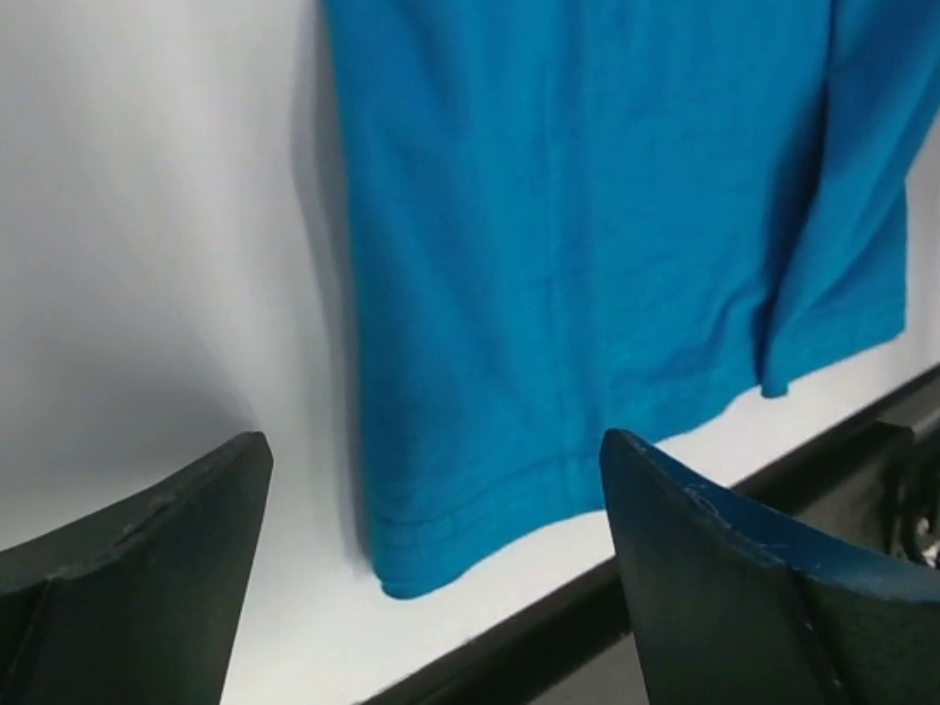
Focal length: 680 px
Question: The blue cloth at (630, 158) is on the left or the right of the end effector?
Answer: right

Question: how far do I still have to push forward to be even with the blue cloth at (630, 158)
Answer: 91 millimetres

